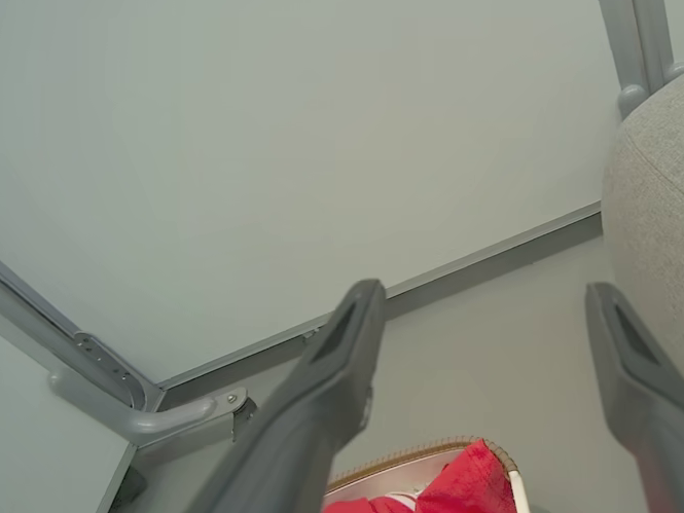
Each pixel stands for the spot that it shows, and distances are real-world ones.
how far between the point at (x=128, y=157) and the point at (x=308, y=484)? around 81.0 cm
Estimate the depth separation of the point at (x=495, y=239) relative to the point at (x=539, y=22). around 17.7 cm
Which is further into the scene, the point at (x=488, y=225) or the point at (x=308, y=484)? the point at (x=488, y=225)
